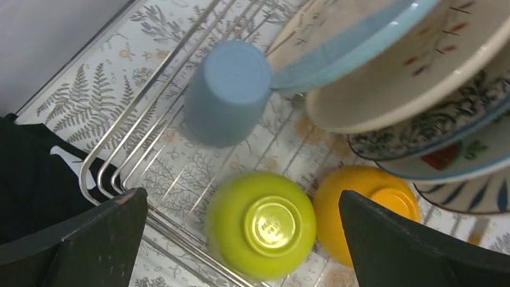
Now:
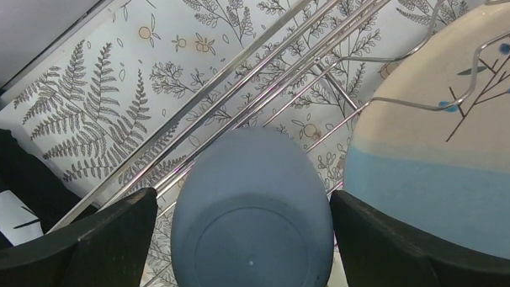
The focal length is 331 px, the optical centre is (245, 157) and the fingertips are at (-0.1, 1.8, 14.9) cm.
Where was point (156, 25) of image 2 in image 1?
[130, 48]
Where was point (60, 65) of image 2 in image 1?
[68, 82]
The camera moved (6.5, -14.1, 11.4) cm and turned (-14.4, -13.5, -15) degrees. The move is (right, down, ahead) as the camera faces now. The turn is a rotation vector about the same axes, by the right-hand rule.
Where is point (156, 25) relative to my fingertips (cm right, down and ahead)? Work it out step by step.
Match in image 1: (130, 48)
Lens distortion: small
With the camera's turn undone = (130, 48) rotated by (14.4, 13.5, 15) degrees = (248, -66)
Shift in x = 248 − 156 = 92 px
Pixels from centre = 248 − 245 = 3 px
Depth = (focal length × move right − pixels from centre × move ahead) ÷ shift = (331 × 6.5 − 3 × 11.4) ÷ 92 = (2151.5 − 34.2) ÷ 92 = 2117.3 ÷ 92 = 23.0 cm
Right of the camera = (x − centre x) × depth ÷ focal length = (156 − 245) × 23.0 ÷ 331 = -6.2 cm
Down from the camera = (y − centre y) × depth ÷ focal length = (25 − 157) × 23.0 ÷ 331 = -9.2 cm
From the fingertips = (right, down, depth) − fingertips = (-6.2, -9.2, 23.0) − (-0.1, 1.8, 14.9) = (-6.1, -11.0, 8.1) cm
Between the fingers? no
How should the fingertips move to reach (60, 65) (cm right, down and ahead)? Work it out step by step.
Match in image 1: (68, 82)
Lens distortion: small
With the camera's turn undone = (68, 82) rotated by (14.4, 13.5, 15) degrees = (181, -37)
Shift in x = 181 − 60 = 121 px
Pixels from centre = 181 − 245 = -64 px
Depth = (focal length × move right − pixels from centre × move ahead) ÷ shift = (331 × 6.5 − (-64) × 11.4) ÷ 121 = (2151.5 − (-729.6)) ÷ 121 = 2881.1 ÷ 121 = 23.8 cm
Right of the camera ≈ -13.5 cm
Down from the camera ≈ -6.7 cm
From the fingertips = (right, down, depth) − fingertips = (-13.5, -6.7, 23.8) − (-0.1, 1.8, 14.9) = (-13.4, -8.5, 8.9) cm
Between the fingers? no
